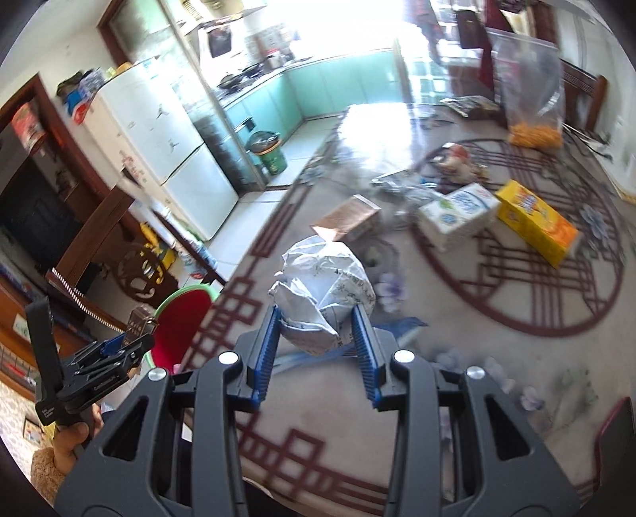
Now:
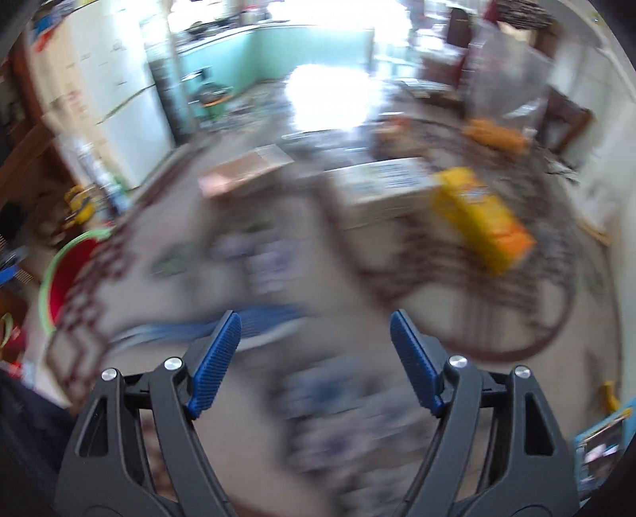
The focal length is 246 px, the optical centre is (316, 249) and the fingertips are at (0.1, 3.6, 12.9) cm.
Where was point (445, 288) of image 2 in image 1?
[518, 284]
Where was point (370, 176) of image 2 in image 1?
[450, 207]
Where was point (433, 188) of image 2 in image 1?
[498, 205]
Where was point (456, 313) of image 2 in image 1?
[530, 302]
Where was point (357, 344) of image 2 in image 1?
[462, 339]
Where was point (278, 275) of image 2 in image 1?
[393, 299]
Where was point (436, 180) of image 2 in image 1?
[499, 198]
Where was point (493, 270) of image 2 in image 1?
[552, 262]
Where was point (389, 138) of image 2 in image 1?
[452, 169]
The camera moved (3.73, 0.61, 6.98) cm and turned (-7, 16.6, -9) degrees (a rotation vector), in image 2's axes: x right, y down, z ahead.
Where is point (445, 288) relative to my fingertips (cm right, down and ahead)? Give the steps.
Same point in image 1: (518, 284)
Lens distortion: too large to triangulate
Estimated depth: about 21.0 cm
Right of the camera: about 12.3 cm
Down from the camera: about 3.7 cm
Offset = (right, down, depth) - fingertips = (12.3, 3.7, 21.0) - (0.1, 3.6, 12.9) = (12.2, 0.1, 8.1) cm
Between the fingers? no
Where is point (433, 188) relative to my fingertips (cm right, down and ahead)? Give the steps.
Same point in image 1: (498, 205)
Lens distortion: too large to triangulate
Estimated depth: about 23.9 cm
Right of the camera: about 12.7 cm
Down from the camera: about -6.6 cm
Offset = (right, down, depth) - fingertips = (12.7, -6.6, 23.9) - (0.1, 3.6, 12.9) = (12.6, -10.2, 11.0) cm
Between the fingers? no
